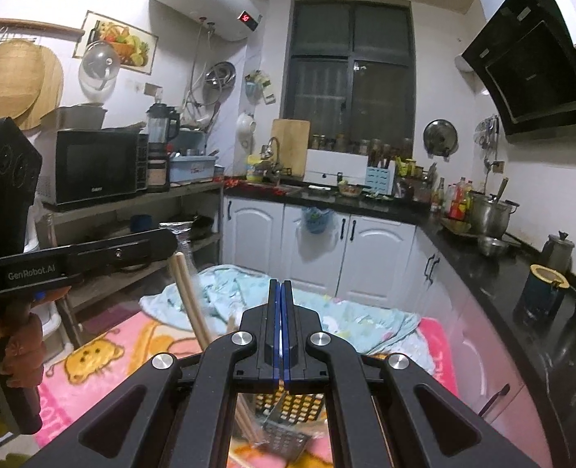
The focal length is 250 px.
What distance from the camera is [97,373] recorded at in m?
0.339

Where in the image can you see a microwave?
(97, 166)

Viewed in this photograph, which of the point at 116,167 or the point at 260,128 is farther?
the point at 260,128

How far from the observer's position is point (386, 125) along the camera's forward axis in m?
1.811

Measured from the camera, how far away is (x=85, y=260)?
3.55 inches

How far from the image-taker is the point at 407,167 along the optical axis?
168.9 cm

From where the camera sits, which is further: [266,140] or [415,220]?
[266,140]

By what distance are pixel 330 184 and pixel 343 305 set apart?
4.614 feet

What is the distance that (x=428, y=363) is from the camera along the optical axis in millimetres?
471

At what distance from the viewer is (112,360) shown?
387 mm

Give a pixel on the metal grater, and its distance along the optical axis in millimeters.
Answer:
(286,441), 252 millimeters

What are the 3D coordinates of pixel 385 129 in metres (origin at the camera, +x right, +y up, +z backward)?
(0.802, 0.844, -1.817)

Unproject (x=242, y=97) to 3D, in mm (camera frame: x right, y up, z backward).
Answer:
(-352, 1073, -1749)

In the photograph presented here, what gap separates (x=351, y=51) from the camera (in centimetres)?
173.8

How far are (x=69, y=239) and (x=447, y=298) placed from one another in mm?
1671

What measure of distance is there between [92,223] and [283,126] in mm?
1578

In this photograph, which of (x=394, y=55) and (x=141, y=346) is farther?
(x=394, y=55)

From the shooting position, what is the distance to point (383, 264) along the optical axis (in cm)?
146.3

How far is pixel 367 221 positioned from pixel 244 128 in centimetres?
117.3
